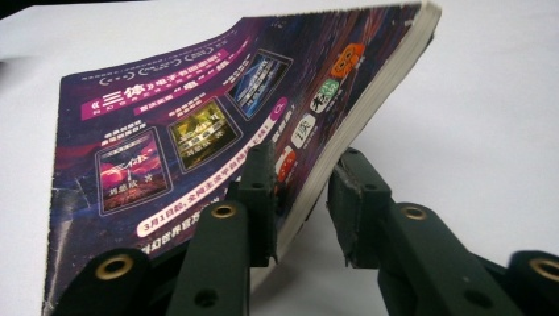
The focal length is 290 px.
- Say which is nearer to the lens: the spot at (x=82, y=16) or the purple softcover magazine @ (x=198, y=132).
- the purple softcover magazine @ (x=198, y=132)
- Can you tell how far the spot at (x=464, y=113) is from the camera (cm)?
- 18.4 cm
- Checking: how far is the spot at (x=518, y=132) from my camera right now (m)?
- 0.167 m
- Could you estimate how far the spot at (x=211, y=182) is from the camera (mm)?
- 165 mm
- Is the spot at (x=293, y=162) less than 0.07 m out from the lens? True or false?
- false
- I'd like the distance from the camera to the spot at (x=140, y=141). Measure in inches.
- 7.7 in
